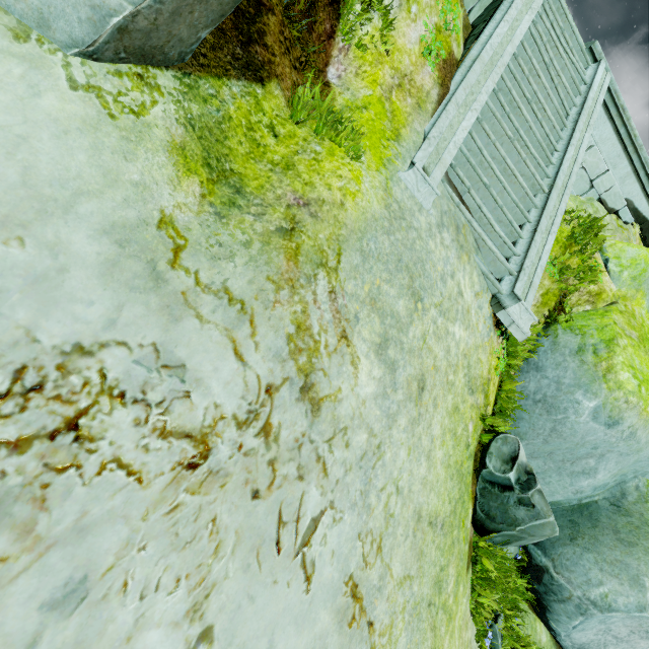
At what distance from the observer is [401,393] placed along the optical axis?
10.4 feet

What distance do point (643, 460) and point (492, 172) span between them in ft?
19.5

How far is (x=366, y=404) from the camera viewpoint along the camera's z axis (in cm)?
281

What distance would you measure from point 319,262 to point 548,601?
7989 millimetres

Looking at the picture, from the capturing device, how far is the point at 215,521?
197 cm

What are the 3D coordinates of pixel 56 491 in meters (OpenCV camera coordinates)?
(-1.35, 0.84, 1.63)

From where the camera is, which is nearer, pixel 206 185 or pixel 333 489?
pixel 206 185

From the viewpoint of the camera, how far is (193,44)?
6.94 ft

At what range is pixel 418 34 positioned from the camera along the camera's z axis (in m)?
4.29

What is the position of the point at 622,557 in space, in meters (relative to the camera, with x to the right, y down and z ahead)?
(5.22, 4.08, 5.70)

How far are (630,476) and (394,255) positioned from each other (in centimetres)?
694

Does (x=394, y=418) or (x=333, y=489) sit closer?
(x=333, y=489)

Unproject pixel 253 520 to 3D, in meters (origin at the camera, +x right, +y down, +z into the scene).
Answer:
(-0.46, 1.27, 2.10)

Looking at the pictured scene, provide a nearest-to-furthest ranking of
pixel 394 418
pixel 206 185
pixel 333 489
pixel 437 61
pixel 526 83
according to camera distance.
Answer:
1. pixel 206 185
2. pixel 333 489
3. pixel 394 418
4. pixel 437 61
5. pixel 526 83

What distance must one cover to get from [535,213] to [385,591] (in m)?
6.08

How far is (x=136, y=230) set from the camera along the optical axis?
1973 millimetres

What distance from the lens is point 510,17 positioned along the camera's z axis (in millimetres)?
5465

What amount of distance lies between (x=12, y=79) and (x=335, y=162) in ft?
7.03

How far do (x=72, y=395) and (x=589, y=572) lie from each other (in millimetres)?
8361

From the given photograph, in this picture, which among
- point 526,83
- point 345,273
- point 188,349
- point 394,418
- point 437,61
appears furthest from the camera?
point 526,83

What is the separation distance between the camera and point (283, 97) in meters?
2.85

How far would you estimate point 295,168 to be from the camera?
2.73 meters

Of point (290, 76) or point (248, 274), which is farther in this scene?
point (290, 76)
